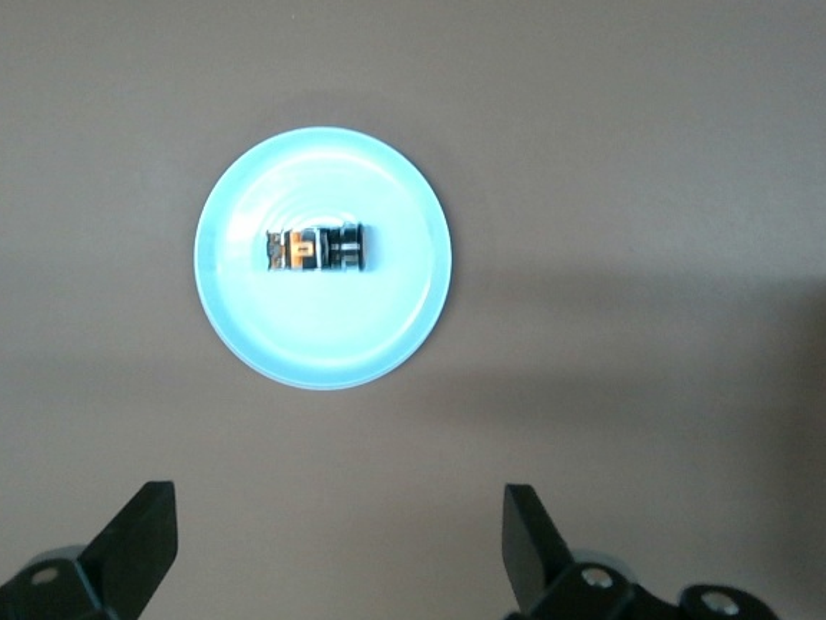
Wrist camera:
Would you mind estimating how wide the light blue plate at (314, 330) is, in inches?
roughly 7.3 inches

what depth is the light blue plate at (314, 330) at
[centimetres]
That's 41.3 centimetres.

